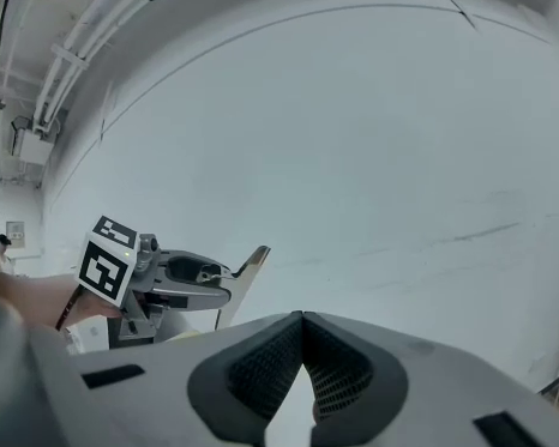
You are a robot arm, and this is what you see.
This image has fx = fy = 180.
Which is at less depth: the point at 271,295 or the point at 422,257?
the point at 422,257

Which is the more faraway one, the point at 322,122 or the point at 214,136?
the point at 214,136

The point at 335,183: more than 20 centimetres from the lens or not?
yes

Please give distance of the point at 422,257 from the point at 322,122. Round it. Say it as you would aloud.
fifty-one centimetres

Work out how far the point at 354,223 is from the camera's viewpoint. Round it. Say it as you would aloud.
forty-nine centimetres

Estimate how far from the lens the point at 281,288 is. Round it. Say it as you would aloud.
fifty-six centimetres

